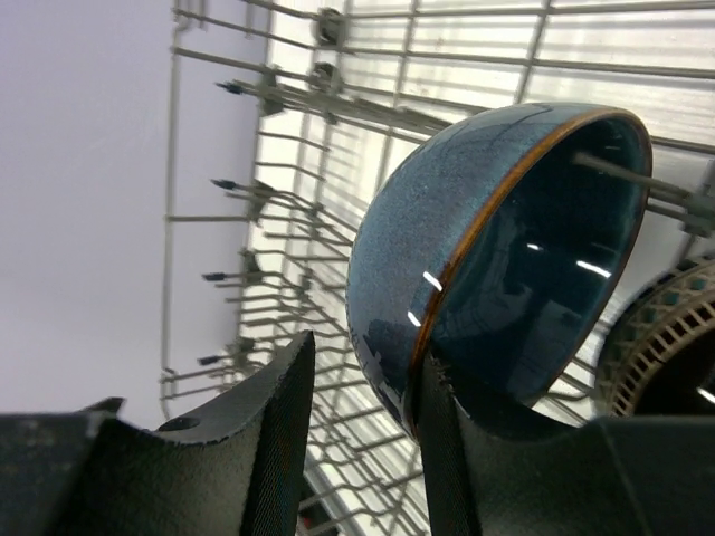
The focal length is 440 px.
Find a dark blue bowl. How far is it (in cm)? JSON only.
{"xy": [493, 246], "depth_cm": 19.9}
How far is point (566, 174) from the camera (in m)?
0.176
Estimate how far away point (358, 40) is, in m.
0.406
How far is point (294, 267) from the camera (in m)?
0.500
